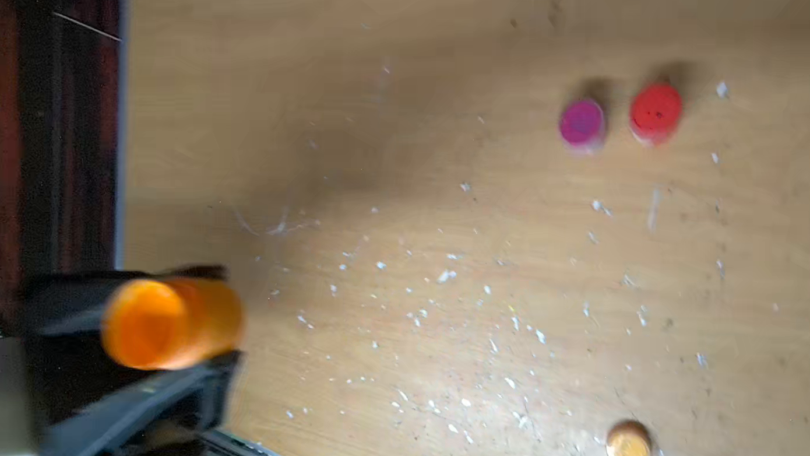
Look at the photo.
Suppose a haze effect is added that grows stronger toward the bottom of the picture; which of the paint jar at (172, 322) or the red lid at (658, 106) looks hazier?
the paint jar
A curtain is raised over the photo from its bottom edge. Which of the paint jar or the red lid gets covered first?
the paint jar
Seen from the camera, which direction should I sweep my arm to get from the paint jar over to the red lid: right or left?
right
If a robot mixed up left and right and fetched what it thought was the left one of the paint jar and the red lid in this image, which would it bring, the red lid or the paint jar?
the red lid
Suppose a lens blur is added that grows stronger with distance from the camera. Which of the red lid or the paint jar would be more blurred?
the red lid
